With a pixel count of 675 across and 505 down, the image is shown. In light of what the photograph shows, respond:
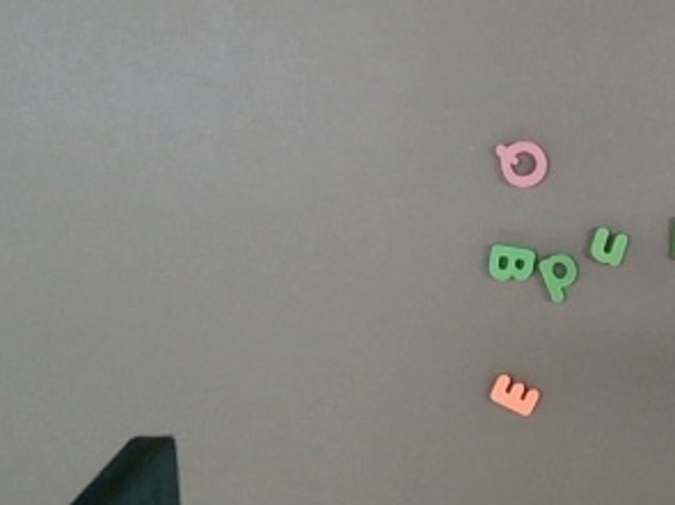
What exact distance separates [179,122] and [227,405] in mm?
207

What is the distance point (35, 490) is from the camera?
70.0 cm

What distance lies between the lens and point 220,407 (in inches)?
26.62

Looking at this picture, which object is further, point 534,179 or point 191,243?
point 191,243

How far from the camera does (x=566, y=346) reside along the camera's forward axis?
638 mm

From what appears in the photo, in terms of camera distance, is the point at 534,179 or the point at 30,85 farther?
the point at 30,85

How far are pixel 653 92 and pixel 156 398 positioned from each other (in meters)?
0.421

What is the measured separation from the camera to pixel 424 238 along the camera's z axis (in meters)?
0.644

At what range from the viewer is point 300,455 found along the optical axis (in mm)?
673

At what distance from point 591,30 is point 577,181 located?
0.363 feet

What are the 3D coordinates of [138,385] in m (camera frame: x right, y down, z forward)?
(-0.138, 0.093, 0.682)

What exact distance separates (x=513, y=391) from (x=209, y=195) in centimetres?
26.0

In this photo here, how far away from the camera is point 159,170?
66.4cm

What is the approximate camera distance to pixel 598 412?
25.21 inches

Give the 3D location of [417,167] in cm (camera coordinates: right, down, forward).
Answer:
(5.8, -6.1, 63.9)

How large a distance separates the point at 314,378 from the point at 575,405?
0.190 metres

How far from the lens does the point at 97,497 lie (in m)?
0.140

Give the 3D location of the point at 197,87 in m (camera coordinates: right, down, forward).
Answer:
(-0.098, -0.119, 0.654)

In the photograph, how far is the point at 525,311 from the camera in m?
0.640

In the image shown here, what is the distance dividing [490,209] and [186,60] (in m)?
0.243
